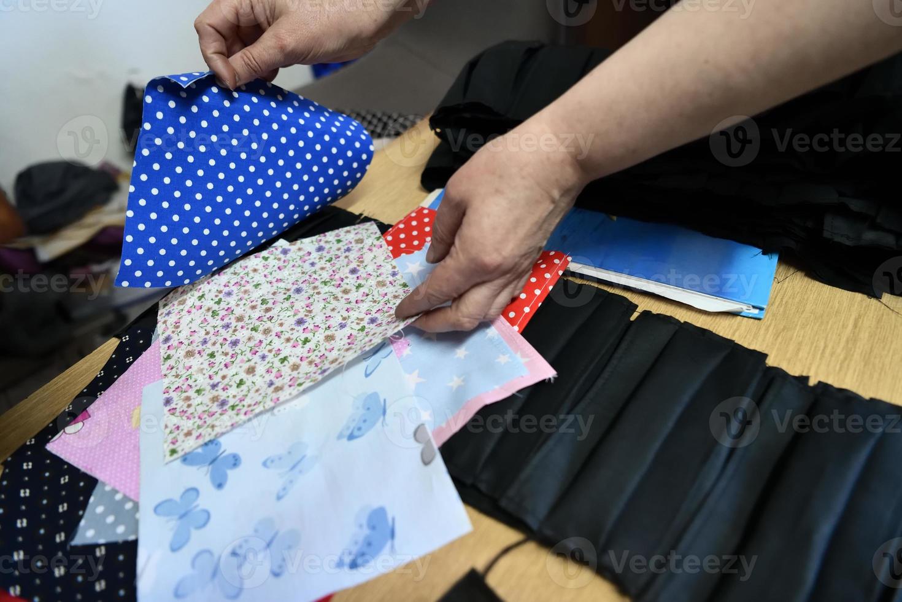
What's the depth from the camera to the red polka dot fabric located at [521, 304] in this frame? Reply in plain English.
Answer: In camera coordinates, the red polka dot fabric located at [521, 304] has a depth of 44.8 centimetres.
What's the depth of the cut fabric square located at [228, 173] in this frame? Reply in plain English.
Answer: In camera coordinates, the cut fabric square located at [228, 173] has a depth of 48.2 centimetres.
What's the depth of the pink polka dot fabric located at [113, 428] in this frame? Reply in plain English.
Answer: In camera coordinates, the pink polka dot fabric located at [113, 428] has a depth of 41.4 centimetres.
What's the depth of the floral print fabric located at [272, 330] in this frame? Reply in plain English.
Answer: In camera coordinates, the floral print fabric located at [272, 330] has a depth of 45.1 centimetres.
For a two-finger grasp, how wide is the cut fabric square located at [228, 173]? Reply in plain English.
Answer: Side to side, the width of the cut fabric square located at [228, 173] is about 18.4 centimetres.
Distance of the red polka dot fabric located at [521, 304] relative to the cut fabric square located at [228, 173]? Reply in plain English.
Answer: From the cut fabric square located at [228, 173] to the red polka dot fabric located at [521, 304] it is 24.3 centimetres.
